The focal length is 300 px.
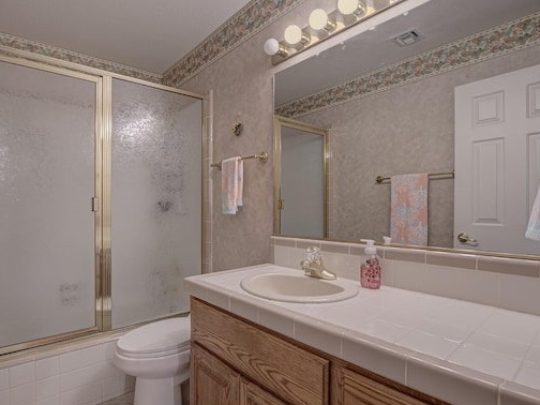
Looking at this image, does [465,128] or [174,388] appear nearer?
[465,128]

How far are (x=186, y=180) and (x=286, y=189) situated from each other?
0.85m

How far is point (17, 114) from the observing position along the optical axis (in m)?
1.47

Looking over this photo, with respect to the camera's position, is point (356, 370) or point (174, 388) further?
point (174, 388)

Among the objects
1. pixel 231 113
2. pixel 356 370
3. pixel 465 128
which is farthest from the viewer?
pixel 231 113

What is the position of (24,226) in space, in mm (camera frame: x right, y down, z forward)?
(-1311, 129, 1488)

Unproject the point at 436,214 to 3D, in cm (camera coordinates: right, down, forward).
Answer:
(58, 4, 112)

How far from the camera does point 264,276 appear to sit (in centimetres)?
130

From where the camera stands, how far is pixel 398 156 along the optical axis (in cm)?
122

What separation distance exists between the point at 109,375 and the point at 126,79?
1816 millimetres

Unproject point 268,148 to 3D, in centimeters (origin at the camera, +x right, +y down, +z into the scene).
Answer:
(-2, -30, 169)

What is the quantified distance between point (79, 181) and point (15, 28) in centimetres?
127

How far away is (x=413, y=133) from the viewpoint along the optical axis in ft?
3.89

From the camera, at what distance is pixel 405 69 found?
3.94 ft

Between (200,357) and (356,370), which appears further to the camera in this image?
(200,357)

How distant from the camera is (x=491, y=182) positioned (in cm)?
101

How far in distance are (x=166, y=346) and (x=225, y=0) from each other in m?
1.94

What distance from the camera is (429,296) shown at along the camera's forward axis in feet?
3.49

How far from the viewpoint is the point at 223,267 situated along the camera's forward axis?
2015 mm

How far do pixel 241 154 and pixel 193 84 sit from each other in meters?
0.88

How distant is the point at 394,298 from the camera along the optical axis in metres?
1.03

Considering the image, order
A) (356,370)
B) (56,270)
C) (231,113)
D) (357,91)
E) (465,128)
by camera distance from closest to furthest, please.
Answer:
(356,370) → (465,128) → (357,91) → (56,270) → (231,113)

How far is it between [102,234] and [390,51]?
5.74ft
